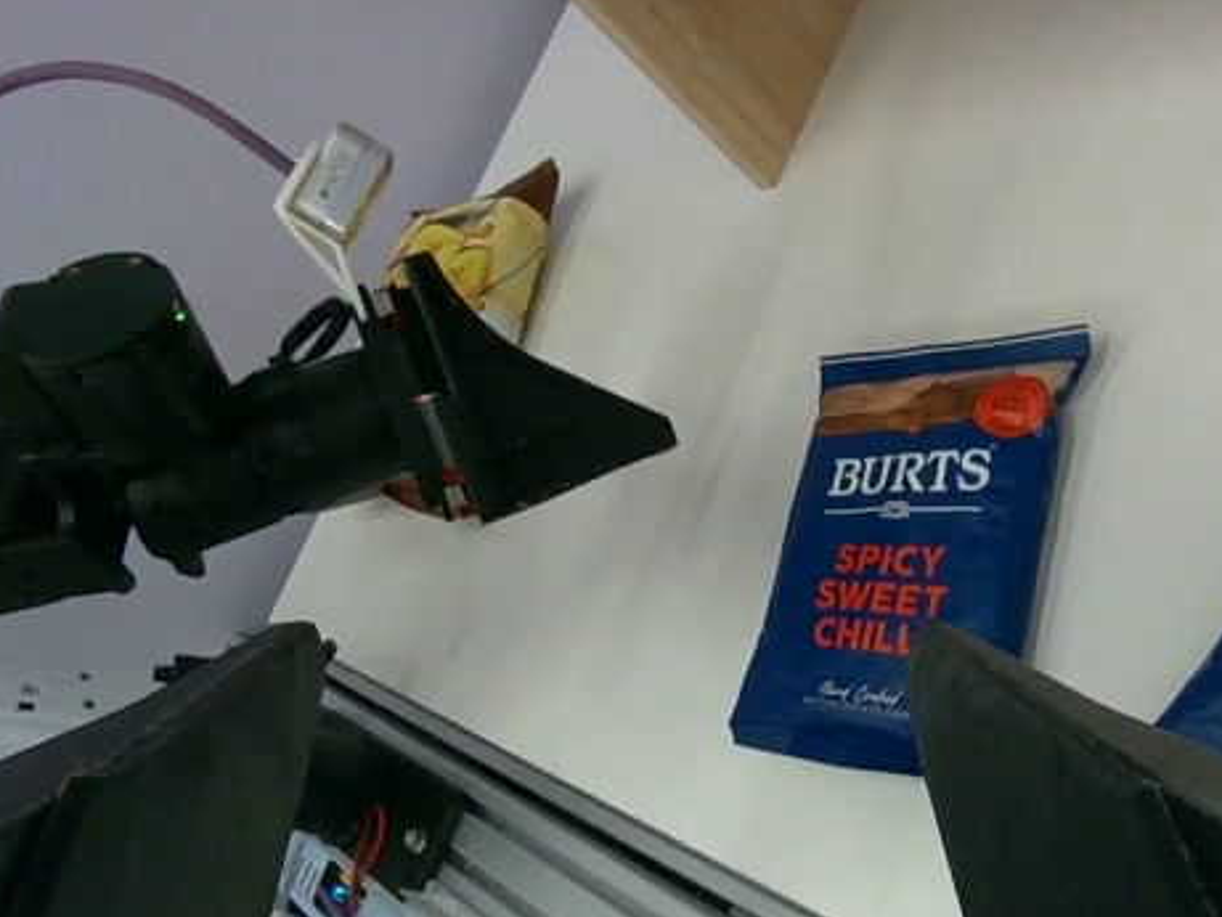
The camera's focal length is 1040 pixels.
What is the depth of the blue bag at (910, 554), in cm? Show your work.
True size ~ 19.2 cm
Edges: (857, 766), (965, 342)
Size in pixels = sqrt((965 - 857)**2 + (766 - 342)**2) = 438 px
Depth = focal length * true size / size in pixels = 1040 * 19.2 / 438 = 45.6 cm
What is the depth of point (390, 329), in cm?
38.0
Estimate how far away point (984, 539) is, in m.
0.410
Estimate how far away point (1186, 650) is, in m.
0.363
